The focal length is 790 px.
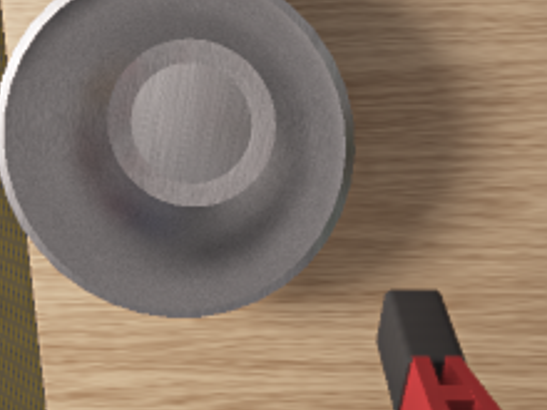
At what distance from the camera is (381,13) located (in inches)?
11.25

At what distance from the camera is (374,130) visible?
0.298m

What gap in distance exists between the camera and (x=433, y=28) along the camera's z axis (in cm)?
28.6

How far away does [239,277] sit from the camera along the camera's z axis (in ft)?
0.928

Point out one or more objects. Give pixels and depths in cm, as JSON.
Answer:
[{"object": "bowl", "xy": [175, 137], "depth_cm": 30.0}]

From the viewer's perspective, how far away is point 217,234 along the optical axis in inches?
11.79

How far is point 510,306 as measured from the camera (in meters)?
0.313
